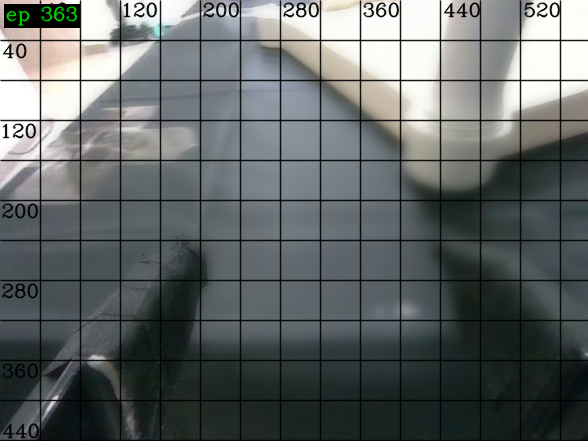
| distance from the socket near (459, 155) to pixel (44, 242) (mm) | 242 |
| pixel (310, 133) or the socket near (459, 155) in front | socket near (459, 155) |
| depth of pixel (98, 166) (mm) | 274 |
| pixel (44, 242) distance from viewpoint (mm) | 212 |
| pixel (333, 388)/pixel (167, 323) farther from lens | pixel (333, 388) |
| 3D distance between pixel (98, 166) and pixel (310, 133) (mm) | 161 |
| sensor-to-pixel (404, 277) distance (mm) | 174 |
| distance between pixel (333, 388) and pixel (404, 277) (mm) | 60 |
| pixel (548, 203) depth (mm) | 205 |
